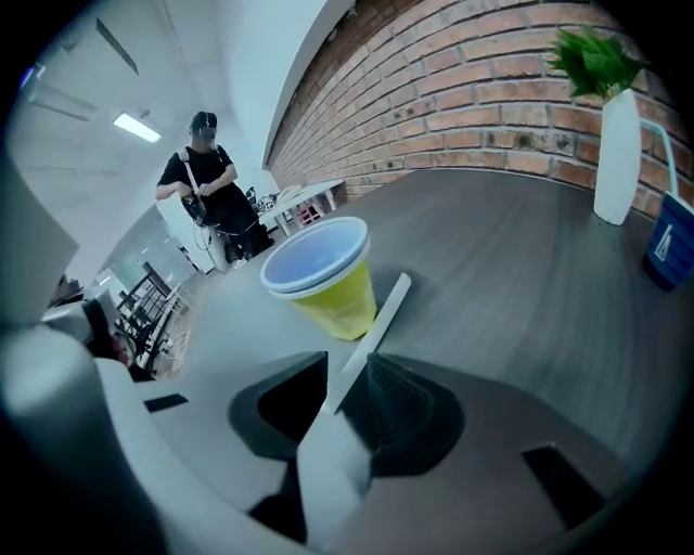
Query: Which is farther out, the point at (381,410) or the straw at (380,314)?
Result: The straw at (380,314)
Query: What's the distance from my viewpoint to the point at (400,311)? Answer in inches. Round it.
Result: About 6in
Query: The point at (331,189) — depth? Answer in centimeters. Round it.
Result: About 125cm
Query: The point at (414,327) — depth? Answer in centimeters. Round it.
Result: About 13cm
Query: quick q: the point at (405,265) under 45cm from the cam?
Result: Yes
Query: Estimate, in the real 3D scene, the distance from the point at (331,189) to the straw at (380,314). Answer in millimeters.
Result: About 1340mm
